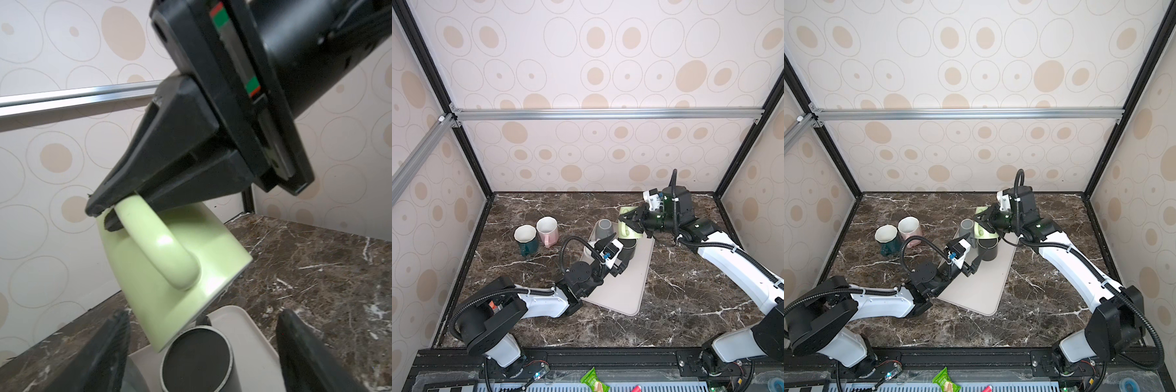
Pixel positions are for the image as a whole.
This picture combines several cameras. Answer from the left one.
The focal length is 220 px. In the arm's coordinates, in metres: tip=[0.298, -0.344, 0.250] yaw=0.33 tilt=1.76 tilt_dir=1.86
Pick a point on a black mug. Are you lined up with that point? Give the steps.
Black mug: at (198, 356)
Spot straight below the gripper: (201, 323)
Offset right in the picture ≈ -0.032 m
Offset up in the picture ≈ 0.108 m (as if seen from straight overhead; perspective puts the point's pixel below the landing spot)
Picture right, in the arm's axes = (cos(yaw), sin(yaw)) = (cos(0.33), sin(0.33)) = (0.946, 0.324)
Picture up, in the arm's axes = (-sin(yaw), cos(yaw)) = (-0.324, 0.946)
Move = offset right * picture right + offset up * picture up = -0.032 * (0.946, 0.324) + 0.108 * (-0.324, 0.946) = (-0.065, 0.092) m
Target = tip + move = (0.298, -0.344) + (-0.065, 0.092) = (0.233, -0.252) m
Distance to move = sqrt((-0.065)^2 + 0.092^2) = 0.113 m
Lined up (within 0.02 m)? 0.113 >= 0.02, so no
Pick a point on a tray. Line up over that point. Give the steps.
Tray: at (234, 314)
Spot straight below the gripper: (201, 323)
Offset right in the picture ≈ 0.016 m
Offset up in the picture ≈ 0.247 m
Picture right, in the arm's axes = (cos(yaw), sin(yaw)) = (cos(0.33), sin(0.33)) = (0.946, 0.324)
Picture up, in the arm's axes = (-sin(yaw), cos(yaw)) = (-0.324, 0.946)
Move = offset right * picture right + offset up * picture up = 0.016 * (0.946, 0.324) + 0.247 * (-0.324, 0.946) = (-0.065, 0.239) m
Target = tip + move = (0.298, -0.344) + (-0.065, 0.239) = (0.233, -0.105) m
Distance to move = sqrt((-0.065)^2 + 0.239^2) = 0.248 m
Lined up already (within 0.02 m)? 0.248 >= 0.02, so no
